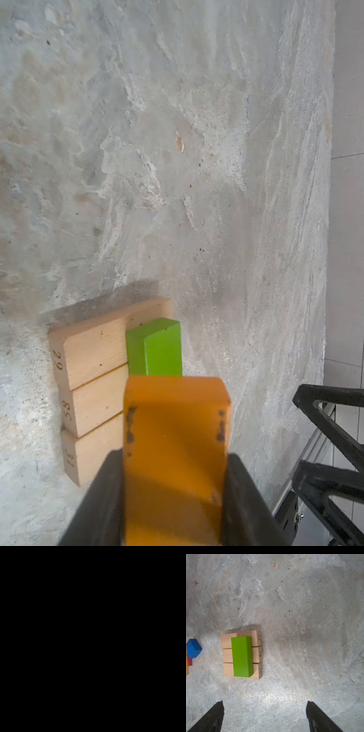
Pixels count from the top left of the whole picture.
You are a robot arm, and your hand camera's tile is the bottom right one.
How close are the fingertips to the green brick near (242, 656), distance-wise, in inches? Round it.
3 in
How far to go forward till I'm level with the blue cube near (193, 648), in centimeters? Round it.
14 cm
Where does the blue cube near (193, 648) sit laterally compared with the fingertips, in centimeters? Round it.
left: 15 cm
